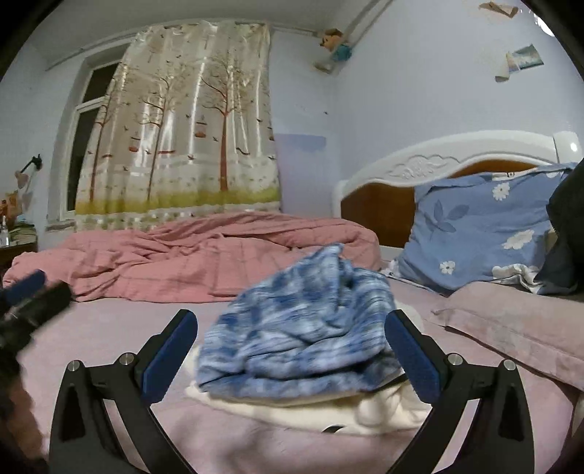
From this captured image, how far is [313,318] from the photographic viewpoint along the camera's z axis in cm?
19.0

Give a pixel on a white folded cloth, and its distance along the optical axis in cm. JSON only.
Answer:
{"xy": [329, 405], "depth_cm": 18.8}

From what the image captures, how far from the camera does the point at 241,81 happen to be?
4.072 feet

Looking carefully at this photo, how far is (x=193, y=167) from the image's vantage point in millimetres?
1116

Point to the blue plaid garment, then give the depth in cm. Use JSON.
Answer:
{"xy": [303, 328], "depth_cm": 18.4}

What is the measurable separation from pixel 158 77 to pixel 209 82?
0.491m

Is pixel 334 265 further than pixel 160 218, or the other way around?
pixel 160 218

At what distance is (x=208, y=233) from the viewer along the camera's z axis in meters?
0.835

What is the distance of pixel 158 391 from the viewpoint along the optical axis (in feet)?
0.198

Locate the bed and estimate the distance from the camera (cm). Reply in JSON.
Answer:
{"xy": [128, 335], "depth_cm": 37.0}

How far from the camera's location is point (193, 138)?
3.578 feet

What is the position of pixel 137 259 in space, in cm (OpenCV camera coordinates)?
(-58.7, 5.1, 70.5)

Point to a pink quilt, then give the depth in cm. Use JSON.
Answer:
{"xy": [190, 259], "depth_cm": 64.8}

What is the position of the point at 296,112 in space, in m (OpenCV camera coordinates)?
(0.035, -0.950, 1.402)

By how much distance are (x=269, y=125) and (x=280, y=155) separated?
22.1 cm

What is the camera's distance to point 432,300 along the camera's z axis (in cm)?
47.5

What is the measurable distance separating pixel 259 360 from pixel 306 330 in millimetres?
50

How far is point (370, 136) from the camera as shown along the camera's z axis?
1159 millimetres

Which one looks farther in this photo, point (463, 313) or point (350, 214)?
point (350, 214)

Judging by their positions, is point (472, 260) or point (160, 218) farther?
point (160, 218)

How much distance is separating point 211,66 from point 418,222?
60.28 inches
